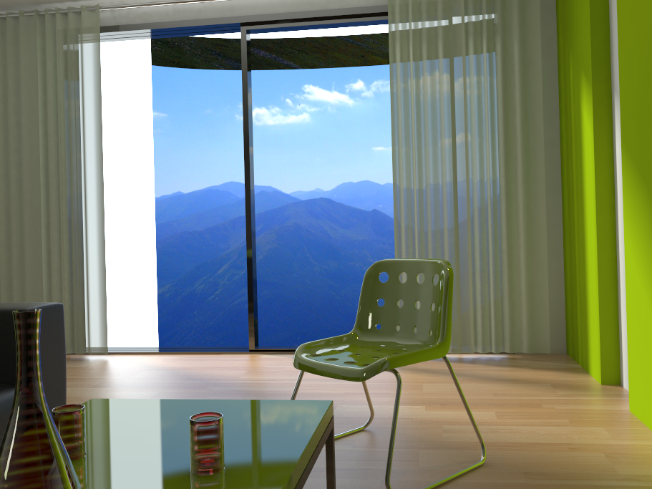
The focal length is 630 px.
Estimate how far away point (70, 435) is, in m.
1.504
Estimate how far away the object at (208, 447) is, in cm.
143.8
